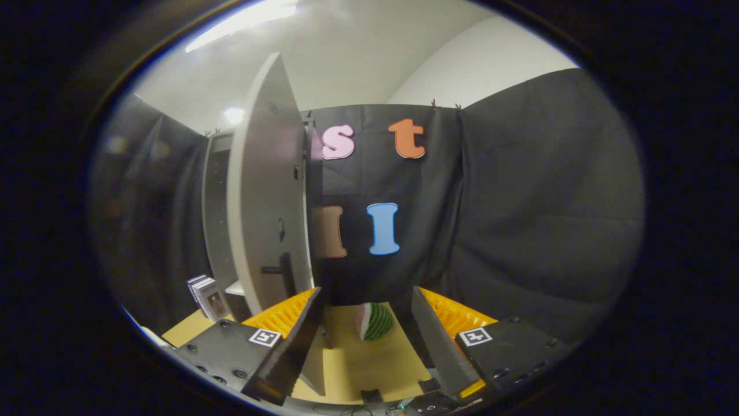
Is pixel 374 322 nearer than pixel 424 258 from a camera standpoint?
Yes

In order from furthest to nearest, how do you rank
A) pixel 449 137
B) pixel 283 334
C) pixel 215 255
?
pixel 449 137 > pixel 215 255 > pixel 283 334

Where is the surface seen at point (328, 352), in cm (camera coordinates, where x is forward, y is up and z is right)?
(53.2, -61.4, -17.8)

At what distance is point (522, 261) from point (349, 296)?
2.966ft

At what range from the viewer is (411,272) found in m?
1.002

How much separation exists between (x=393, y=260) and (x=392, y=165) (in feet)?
1.893

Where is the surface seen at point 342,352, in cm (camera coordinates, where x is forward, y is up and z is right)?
(54.0, -61.2, -12.3)

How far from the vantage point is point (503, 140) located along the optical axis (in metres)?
0.618

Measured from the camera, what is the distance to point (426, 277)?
1.018m

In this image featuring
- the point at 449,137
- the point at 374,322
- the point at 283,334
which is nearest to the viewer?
the point at 283,334

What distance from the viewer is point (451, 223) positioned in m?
0.977

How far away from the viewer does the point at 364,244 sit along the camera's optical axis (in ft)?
3.184

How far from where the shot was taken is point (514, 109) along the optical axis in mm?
496

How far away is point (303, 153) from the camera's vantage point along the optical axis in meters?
0.459

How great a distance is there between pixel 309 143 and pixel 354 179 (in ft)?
1.563

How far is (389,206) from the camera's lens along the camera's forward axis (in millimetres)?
967

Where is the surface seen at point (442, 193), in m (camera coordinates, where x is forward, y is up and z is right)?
(0.946, 0.134, 0.359)

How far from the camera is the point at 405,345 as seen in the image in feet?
1.893

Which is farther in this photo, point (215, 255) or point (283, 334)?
point (215, 255)

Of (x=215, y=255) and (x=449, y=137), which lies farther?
(x=449, y=137)

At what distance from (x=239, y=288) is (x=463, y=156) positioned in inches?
49.55

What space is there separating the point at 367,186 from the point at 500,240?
27.42 inches

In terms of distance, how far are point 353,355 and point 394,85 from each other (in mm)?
2573
